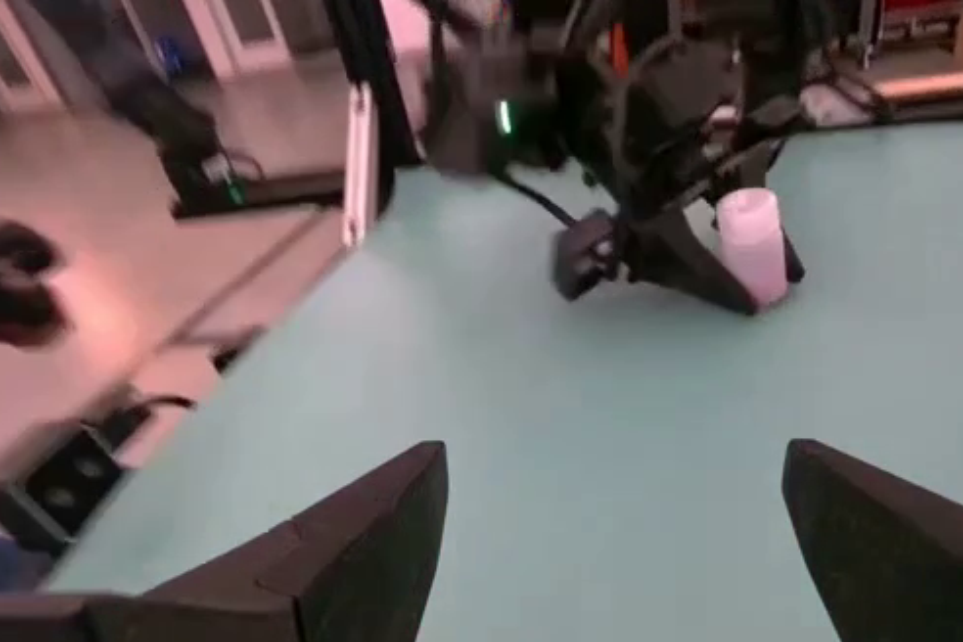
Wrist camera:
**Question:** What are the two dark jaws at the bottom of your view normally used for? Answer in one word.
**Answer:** Gripping

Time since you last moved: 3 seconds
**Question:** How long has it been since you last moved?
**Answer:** It has been 3 seconds since you last moved.

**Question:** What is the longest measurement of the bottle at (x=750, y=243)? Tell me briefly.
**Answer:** 2.6 inches, roughly.

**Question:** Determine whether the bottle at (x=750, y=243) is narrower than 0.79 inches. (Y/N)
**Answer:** N

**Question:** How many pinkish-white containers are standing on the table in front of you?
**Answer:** There is one pinkish-white container on the table.

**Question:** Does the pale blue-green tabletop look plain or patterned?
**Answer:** The tabletop looks plain, with no clear pattern on it.

